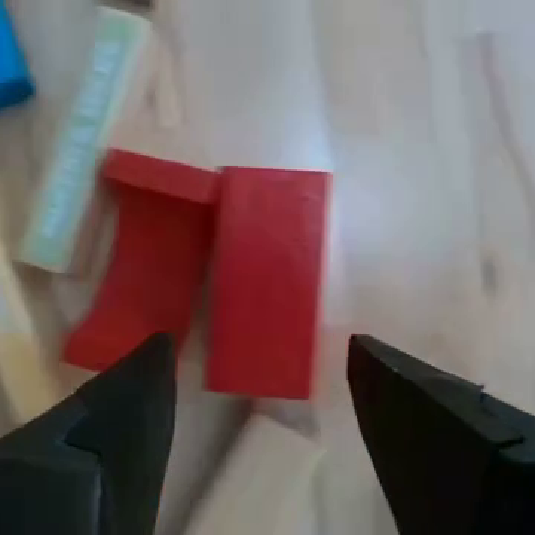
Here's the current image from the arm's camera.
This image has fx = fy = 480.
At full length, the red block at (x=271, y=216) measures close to 2.4 inches.
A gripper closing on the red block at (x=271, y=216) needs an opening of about 1.1 inches.
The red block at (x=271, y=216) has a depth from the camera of 5.2 inches.
